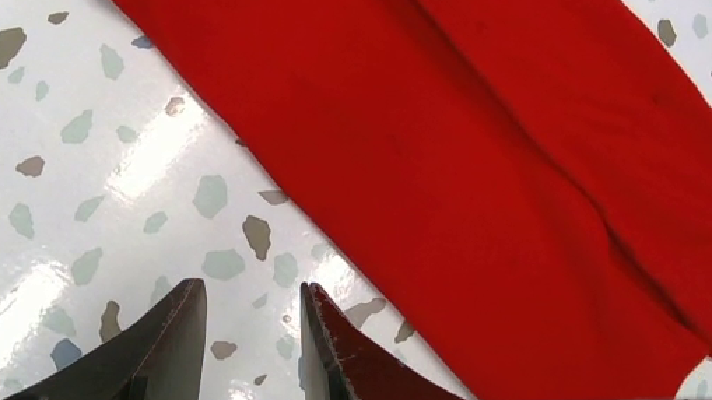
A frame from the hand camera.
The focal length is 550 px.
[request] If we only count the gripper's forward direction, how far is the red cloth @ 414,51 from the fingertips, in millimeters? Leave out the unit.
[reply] 152
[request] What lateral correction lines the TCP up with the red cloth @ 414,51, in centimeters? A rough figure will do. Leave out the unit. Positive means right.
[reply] +7
